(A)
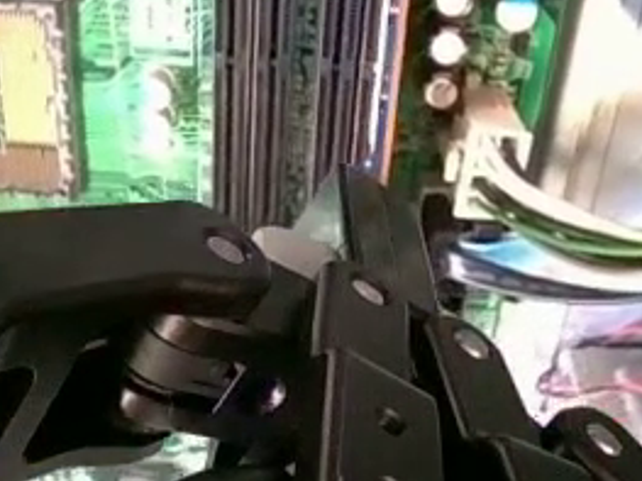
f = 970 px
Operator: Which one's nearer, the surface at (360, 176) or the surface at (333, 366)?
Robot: the surface at (333, 366)
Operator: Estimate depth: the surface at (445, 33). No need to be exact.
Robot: about 18 cm
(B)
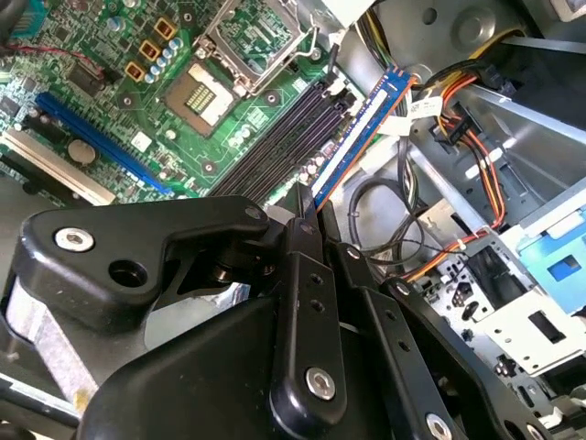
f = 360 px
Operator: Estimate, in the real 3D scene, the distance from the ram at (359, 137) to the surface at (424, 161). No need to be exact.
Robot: about 11 cm
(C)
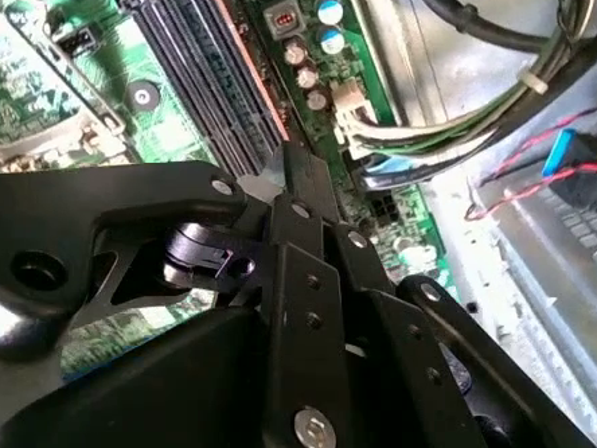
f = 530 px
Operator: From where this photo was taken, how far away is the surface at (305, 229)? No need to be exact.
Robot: about 12 cm
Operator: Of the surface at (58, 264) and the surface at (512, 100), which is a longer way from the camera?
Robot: the surface at (512, 100)
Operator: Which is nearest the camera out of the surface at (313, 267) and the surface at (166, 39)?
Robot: the surface at (313, 267)
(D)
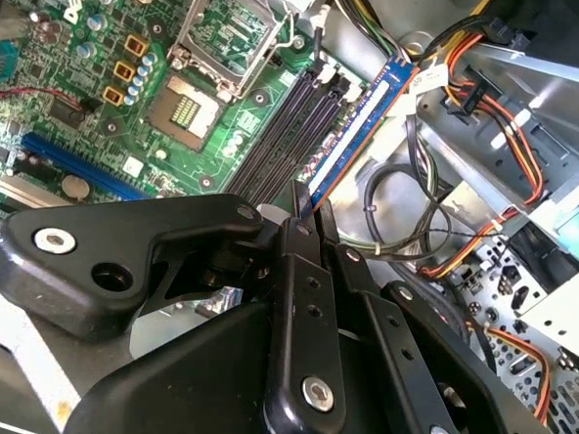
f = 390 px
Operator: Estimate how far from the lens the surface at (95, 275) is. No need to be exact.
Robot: about 7 cm
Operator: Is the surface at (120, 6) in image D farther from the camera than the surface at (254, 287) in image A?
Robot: yes
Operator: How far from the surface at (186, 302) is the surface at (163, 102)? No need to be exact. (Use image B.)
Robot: about 19 cm
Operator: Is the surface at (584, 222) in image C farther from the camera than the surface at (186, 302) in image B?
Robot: no
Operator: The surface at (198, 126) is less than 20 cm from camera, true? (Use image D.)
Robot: no
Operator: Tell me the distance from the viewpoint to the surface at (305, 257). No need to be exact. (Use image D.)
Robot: about 11 cm
